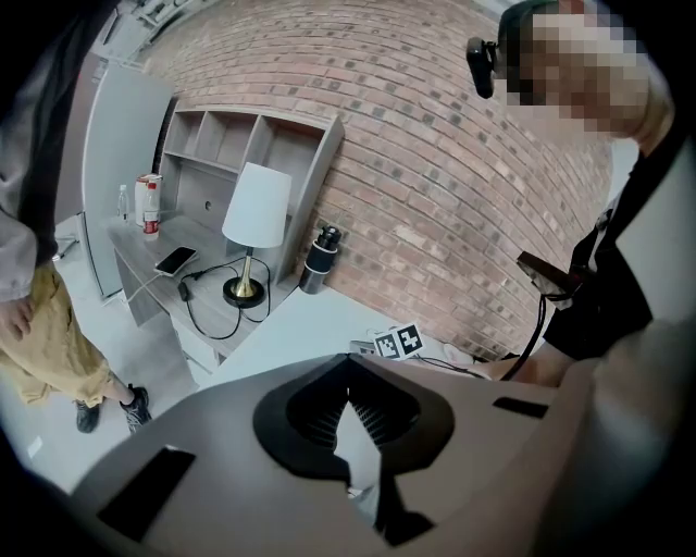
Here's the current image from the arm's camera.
distance from camera to the point at x=290, y=236?
A: 157.5 centimetres
B: 52.6 centimetres
C: 30.4 centimetres
D: 91.0 centimetres
B
i need the depth for the point at x=382, y=247
A: 33.0 centimetres
B: 61.0 centimetres
B
Please give distance of the point at x=460, y=264 from the point at x=389, y=284.
A: 29.7 centimetres
B: 15.1 centimetres
A
Give me the range from the camera to the point at x=353, y=183.
A: 23.6 centimetres
B: 15.6 centimetres
C: 35.8 centimetres
D: 54.4 centimetres
D
At what distance from the camera does the point at x=460, y=264 appear?
A: 29.8 centimetres
B: 57.2 centimetres
B
what depth is the point at x=389, y=284 at
A: 65.8 centimetres
B: 132.7 centimetres
A
Estimate the distance from the camera to the point at x=369, y=300.
A: 123.3 centimetres
B: 70.3 centimetres
B
i need the depth for the point at x=388, y=169
A: 50.4 centimetres
B: 98.1 centimetres
A
